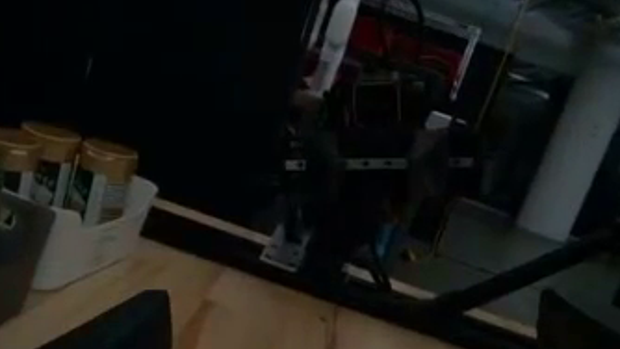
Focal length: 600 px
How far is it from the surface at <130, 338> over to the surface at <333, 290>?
around 668 millimetres
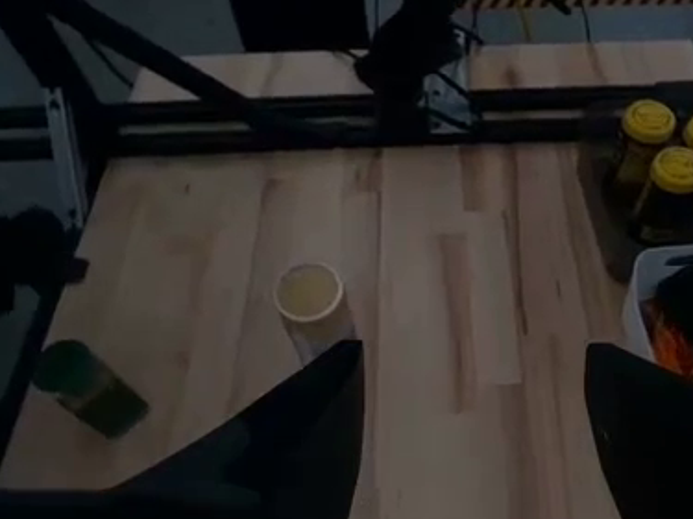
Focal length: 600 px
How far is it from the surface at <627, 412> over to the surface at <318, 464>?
around 45 millimetres
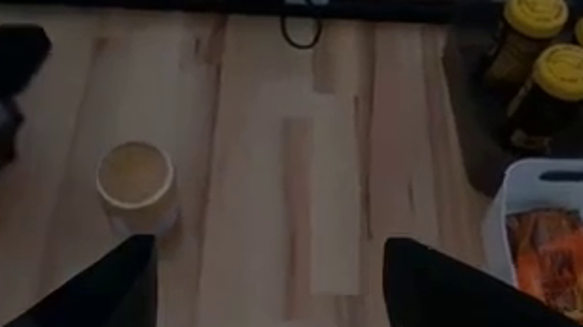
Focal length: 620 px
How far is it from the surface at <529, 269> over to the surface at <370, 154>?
around 169 millimetres
